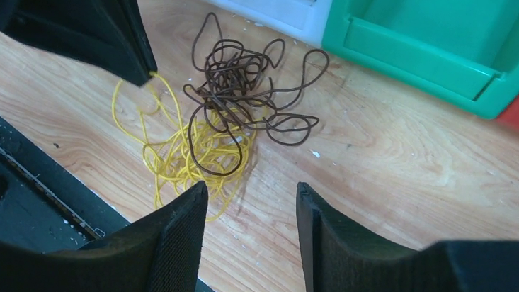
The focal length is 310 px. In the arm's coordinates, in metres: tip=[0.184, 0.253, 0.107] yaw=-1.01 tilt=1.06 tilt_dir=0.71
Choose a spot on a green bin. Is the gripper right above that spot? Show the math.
Green bin: at (462, 37)
Where the gripper would land: (288, 194)
Offset right in the picture ≈ 0.133 m
Offset up in the picture ≈ 0.112 m
Picture right, in the arm's axes = (cos(yaw), sin(yaw)) = (cos(-1.01), sin(-1.01)) = (0.532, -0.847)
Picture up, in the arm's axes = (-sin(yaw), cos(yaw)) = (0.847, 0.532)
Move = offset right * picture right + offset up * picture up = 0.133 * (0.532, -0.847) + 0.112 * (0.847, 0.532) = (0.166, -0.053) m
New position = tip + move = (0.184, 0.253) + (0.166, -0.053) = (0.350, 0.200) m
Length of the move = sqrt(0.166^2 + (-0.053)^2) = 0.174 m
Lined up (within 0.02 m)? 0.174 >= 0.02, so no
